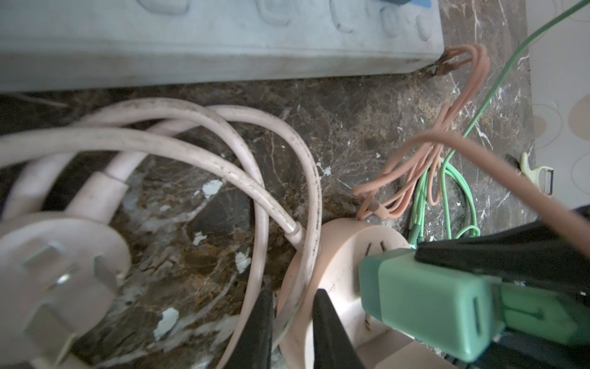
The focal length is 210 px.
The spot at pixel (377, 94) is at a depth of 16.9 cm.
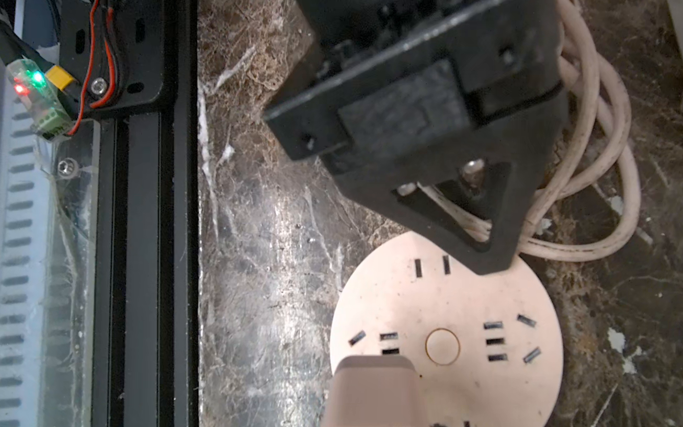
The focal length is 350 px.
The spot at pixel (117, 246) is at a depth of 22.4 cm.
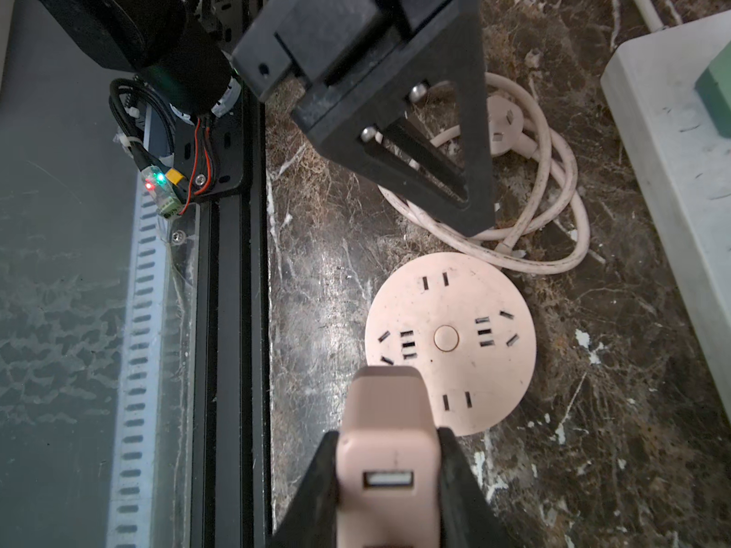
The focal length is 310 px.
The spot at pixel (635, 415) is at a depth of 16.9 cm.
